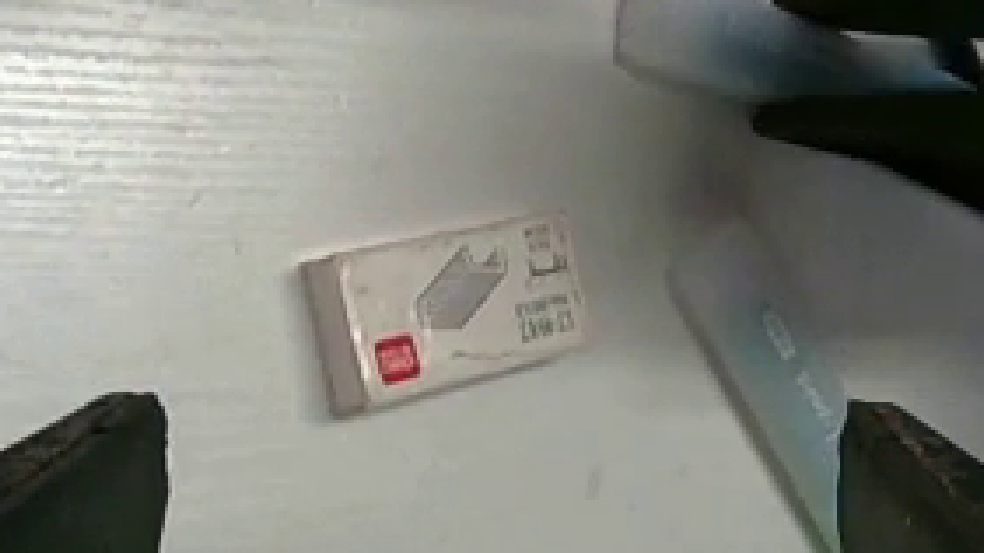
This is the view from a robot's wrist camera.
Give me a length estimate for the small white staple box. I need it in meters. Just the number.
0.056
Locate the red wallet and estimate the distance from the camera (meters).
No red wallet in view
